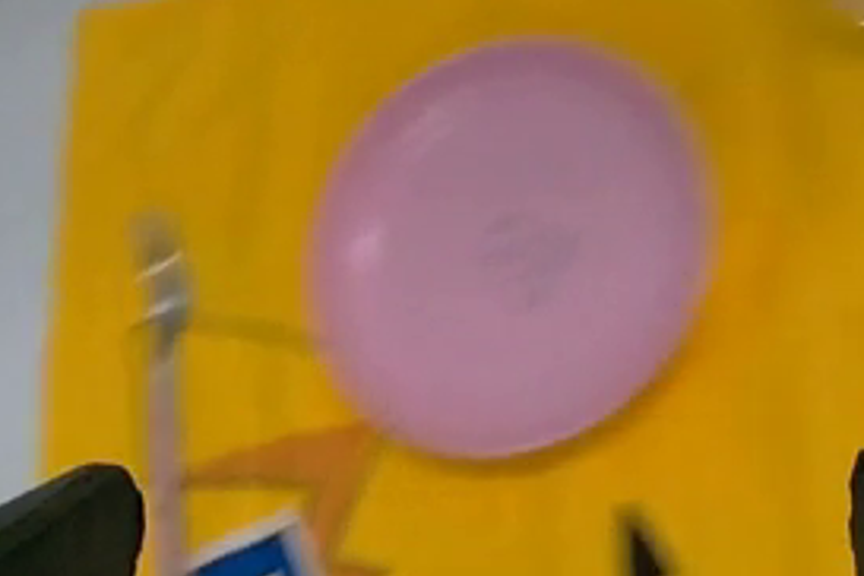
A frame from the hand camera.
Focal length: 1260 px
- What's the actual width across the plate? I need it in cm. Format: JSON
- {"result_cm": 20.4}
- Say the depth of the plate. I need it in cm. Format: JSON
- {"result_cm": 60.3}
